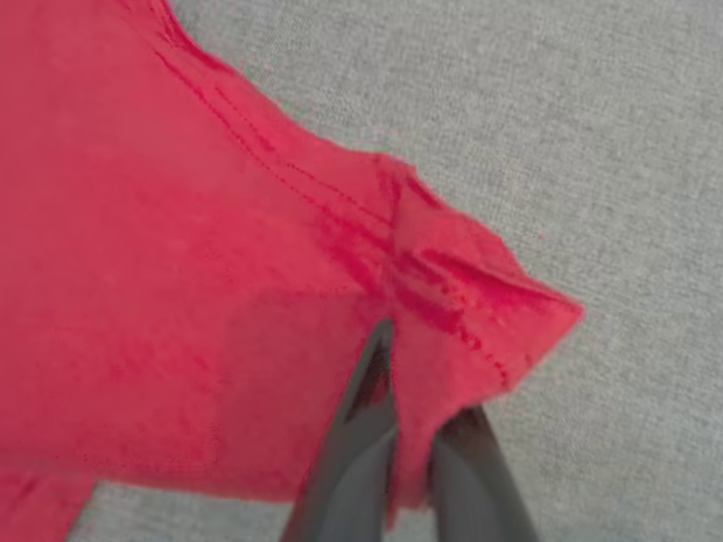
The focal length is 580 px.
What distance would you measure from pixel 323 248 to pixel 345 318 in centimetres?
2.1

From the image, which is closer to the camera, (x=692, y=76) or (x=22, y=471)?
(x=22, y=471)

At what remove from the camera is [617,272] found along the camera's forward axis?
17.6 centimetres

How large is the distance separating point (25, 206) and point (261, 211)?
68mm

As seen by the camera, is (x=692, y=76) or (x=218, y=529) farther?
(x=692, y=76)

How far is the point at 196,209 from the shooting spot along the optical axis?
169 mm

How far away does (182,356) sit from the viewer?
16.5cm

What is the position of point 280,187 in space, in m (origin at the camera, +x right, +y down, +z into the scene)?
(-0.024, -0.024, 0.169)

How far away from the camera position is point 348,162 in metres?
0.172

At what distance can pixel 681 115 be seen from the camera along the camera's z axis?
7.30 inches

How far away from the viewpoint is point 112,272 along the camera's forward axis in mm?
167

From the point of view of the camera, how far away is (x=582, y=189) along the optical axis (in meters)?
0.179

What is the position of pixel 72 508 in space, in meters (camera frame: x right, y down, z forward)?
(-0.081, 0.067, 0.162)

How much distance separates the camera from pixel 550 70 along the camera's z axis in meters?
0.186

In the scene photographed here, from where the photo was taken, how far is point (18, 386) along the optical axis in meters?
0.162

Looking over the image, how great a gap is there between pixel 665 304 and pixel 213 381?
0.139 metres

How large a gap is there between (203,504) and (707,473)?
151 millimetres

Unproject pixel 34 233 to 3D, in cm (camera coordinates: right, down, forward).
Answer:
(-9.4, -1.1, 16.8)

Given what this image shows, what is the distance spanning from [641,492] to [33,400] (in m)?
0.179

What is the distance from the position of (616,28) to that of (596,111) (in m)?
0.032
